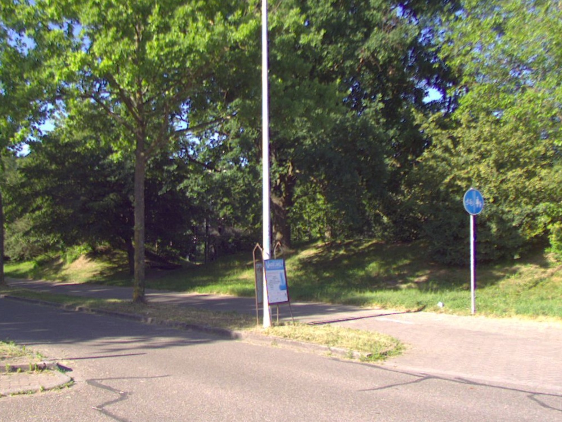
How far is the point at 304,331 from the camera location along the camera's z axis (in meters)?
10.3

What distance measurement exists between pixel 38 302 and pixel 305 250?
45.1 feet

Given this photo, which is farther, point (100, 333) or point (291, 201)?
point (291, 201)

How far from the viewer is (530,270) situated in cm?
1974

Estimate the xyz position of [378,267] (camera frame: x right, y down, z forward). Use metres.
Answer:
(3.62, 2.12, 22.58)

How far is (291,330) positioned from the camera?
10.3m

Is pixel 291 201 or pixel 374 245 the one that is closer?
pixel 374 245

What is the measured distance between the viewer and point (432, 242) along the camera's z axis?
21.3 m

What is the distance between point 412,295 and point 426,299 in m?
0.48

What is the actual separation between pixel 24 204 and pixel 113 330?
20579 mm

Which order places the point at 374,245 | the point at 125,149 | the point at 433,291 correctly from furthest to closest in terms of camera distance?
the point at 374,245, the point at 125,149, the point at 433,291

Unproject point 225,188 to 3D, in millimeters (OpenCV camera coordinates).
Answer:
(-2176, -859, 21595)

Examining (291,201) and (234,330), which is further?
(291,201)

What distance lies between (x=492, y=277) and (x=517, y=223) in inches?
107

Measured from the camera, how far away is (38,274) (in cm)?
3372

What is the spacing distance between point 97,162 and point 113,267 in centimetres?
948

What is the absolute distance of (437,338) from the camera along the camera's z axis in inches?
405

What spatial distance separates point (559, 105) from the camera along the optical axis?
20.2 m

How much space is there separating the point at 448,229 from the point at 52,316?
13598 millimetres

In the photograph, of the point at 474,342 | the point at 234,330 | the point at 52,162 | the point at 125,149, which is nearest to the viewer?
the point at 474,342

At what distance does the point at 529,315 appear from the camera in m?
13.1

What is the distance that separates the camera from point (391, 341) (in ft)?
31.8

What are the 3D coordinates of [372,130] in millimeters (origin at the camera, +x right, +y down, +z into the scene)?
(2955, -2593, 20045)
